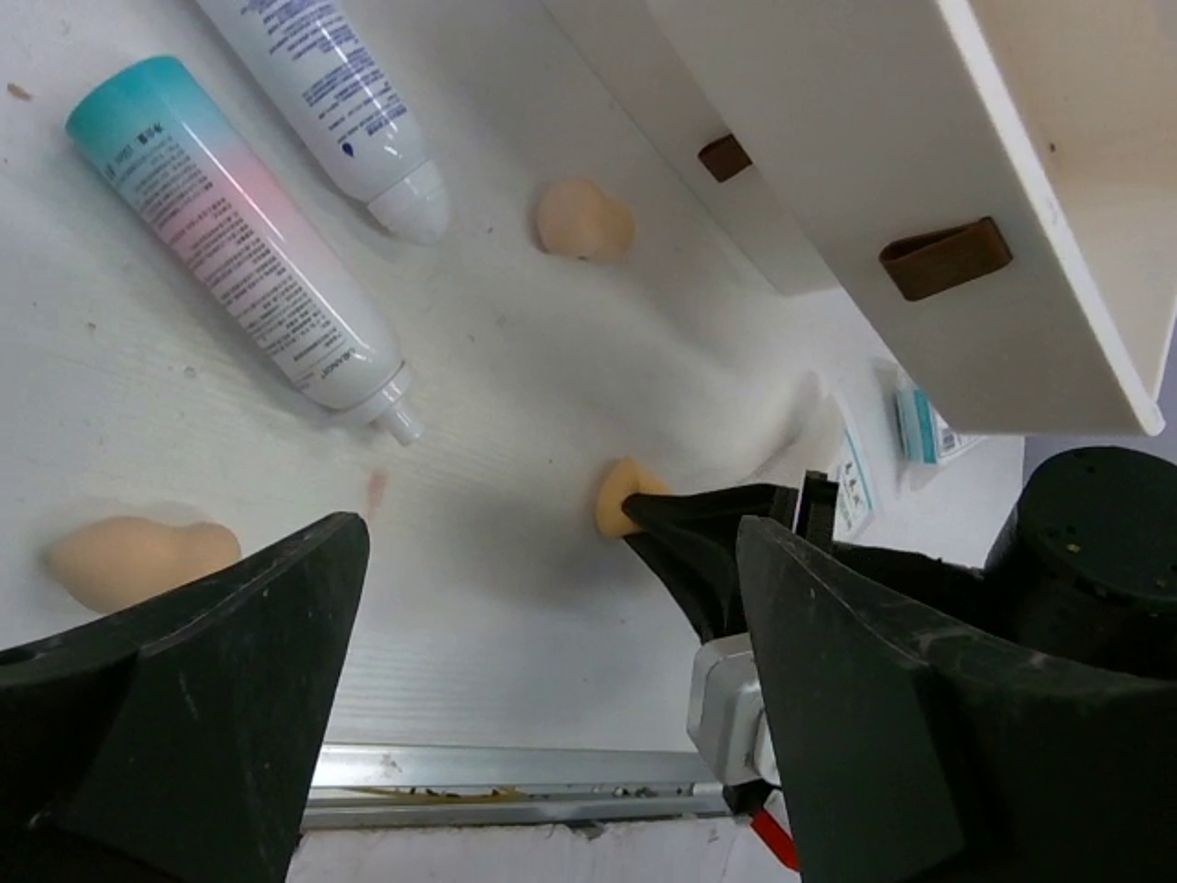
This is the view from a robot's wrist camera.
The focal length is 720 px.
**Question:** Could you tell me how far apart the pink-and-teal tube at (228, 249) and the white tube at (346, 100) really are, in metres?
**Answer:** 0.075 metres.

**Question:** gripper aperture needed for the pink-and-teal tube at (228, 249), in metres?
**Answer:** 0.043 metres.

